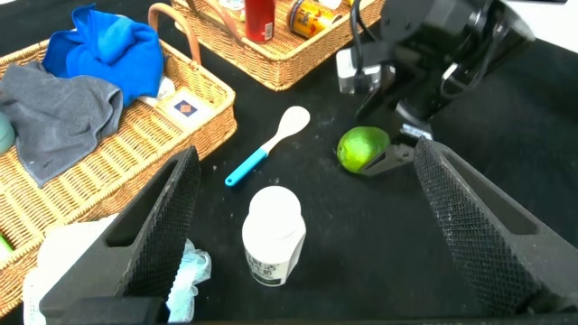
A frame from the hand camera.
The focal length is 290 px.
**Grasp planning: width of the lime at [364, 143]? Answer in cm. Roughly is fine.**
I'd estimate 5 centimetres.

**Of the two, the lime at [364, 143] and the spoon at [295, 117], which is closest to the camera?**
The lime is the nearer one.

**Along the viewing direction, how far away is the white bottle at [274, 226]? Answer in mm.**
The camera is 222 millimetres from the white bottle at [274, 226].

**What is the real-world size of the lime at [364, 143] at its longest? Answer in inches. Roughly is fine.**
My estimate is 3 inches.

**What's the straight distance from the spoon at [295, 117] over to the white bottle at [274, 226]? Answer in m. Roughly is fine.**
approx 0.28 metres

